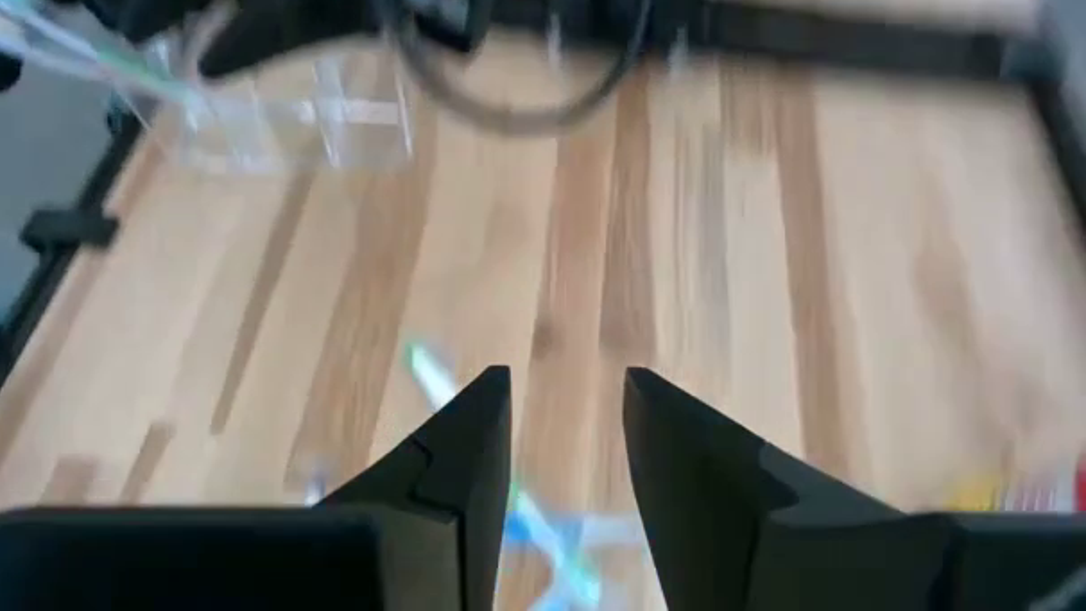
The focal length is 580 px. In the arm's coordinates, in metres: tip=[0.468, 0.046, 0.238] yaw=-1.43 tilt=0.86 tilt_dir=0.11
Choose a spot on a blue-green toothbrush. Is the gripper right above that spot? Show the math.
Blue-green toothbrush: pixel (420, 364)
Going straight down, the gripper lands at: (516, 535)
Gap right in the picture ≈ -0.060 m
Gap up in the picture ≈ 0.098 m
Picture right, in the arm's axes = (cos(yaw), sin(yaw)) = (cos(-1.43), sin(-1.43)) = (0.140, -0.990)
Picture up, in the arm's axes = (-sin(yaw), cos(yaw)) = (0.990, 0.140)
Move = gap right × picture right + gap up × picture up = -0.060 × (0.140, -0.990) + 0.098 × (0.990, 0.140) = (0.089, 0.073) m
Target = tip + move = (0.468, 0.046) + (0.089, 0.073) = (0.557, 0.119) m
Distance to move = √(0.089² + 0.073²) = 0.115 m
Lined up (within 0.02 m)? 0.115 ≥ 0.02, so no
